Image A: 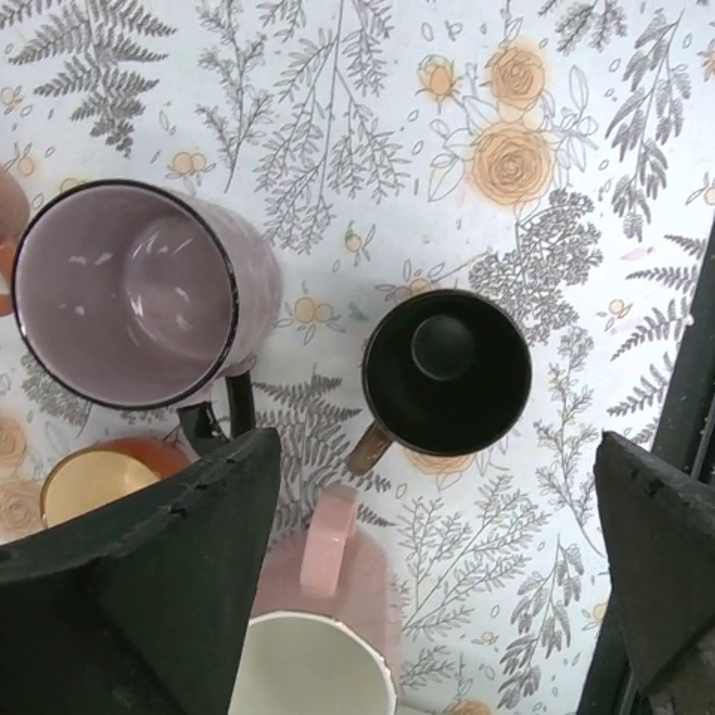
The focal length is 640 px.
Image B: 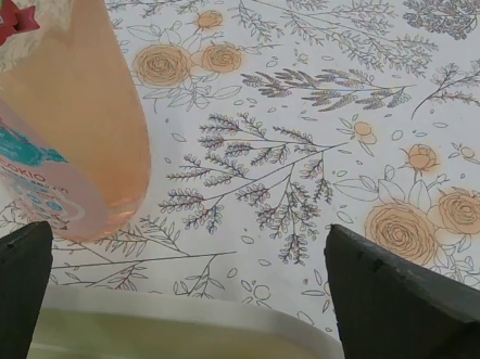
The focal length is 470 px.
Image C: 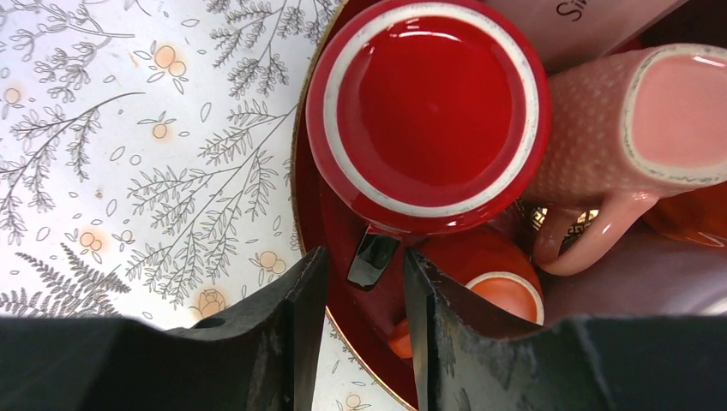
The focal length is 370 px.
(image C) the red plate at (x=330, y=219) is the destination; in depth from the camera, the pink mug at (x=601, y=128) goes farther
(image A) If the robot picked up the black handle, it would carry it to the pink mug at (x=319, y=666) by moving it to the right in the frame.
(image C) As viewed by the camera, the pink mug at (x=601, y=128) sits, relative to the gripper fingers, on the right.
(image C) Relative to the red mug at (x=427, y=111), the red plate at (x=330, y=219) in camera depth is farther.
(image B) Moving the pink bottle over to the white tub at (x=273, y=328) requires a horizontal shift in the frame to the right.
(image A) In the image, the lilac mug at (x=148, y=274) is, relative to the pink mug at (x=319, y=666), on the left.
